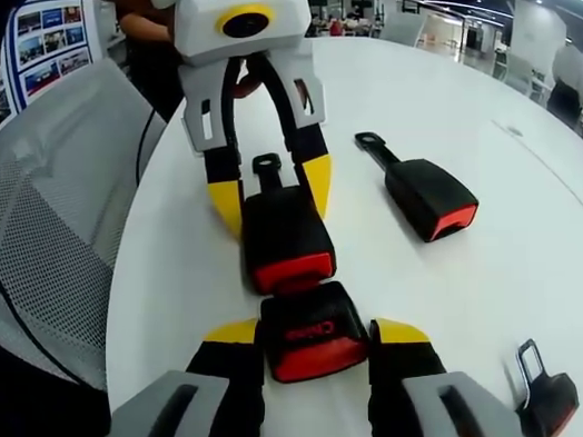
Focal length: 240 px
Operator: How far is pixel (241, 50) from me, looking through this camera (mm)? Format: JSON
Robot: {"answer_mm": 113}
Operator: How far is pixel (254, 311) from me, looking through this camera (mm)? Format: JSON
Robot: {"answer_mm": 132}
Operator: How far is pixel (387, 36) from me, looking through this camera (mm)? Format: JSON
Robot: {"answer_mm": 1190}
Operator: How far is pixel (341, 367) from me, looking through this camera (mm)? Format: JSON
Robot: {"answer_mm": 91}
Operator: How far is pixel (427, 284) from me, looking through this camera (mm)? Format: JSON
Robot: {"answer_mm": 127}
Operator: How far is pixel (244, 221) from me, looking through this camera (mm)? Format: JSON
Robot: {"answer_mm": 151}
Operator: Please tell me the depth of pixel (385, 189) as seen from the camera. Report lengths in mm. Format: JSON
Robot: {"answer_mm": 188}
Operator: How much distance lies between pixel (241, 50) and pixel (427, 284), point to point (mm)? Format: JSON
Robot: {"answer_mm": 185}
